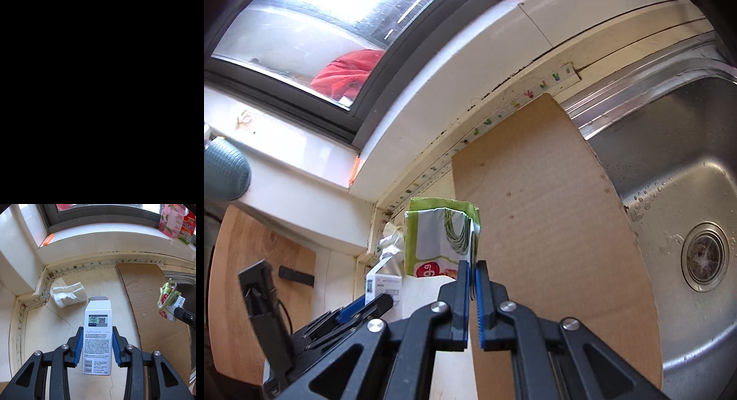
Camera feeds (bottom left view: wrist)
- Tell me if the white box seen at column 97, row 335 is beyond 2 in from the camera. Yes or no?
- Yes
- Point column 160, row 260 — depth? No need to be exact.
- It's 0.27 m away.
